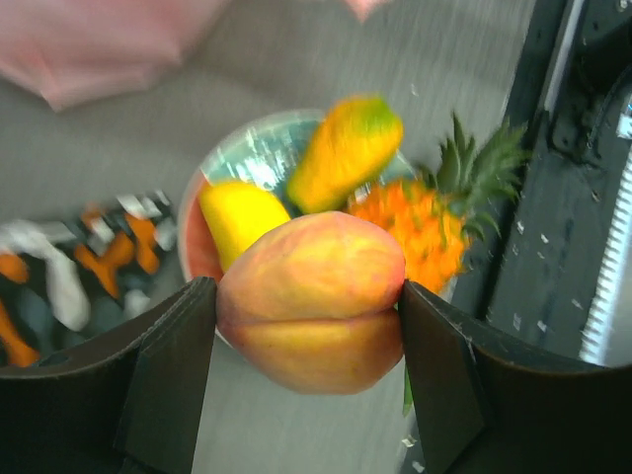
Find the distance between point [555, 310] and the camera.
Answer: 0.376 meters.
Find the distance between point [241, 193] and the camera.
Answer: 0.287 meters.
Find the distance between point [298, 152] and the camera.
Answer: 0.341 meters.
